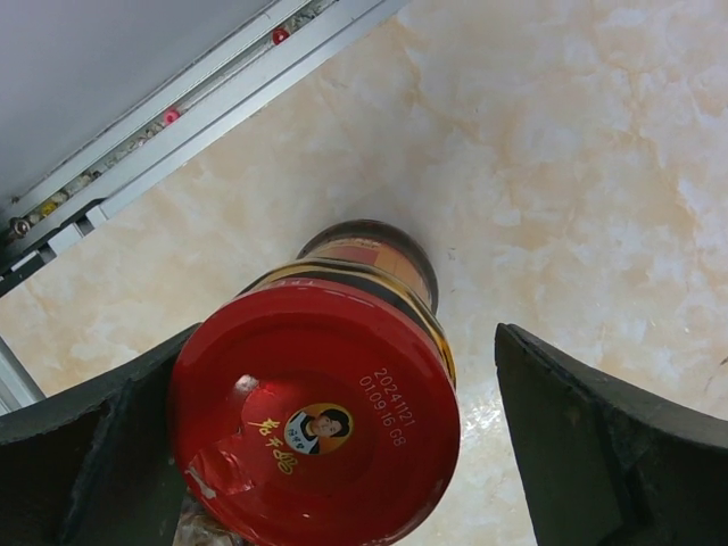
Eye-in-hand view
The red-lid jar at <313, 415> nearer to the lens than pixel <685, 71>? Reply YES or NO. YES
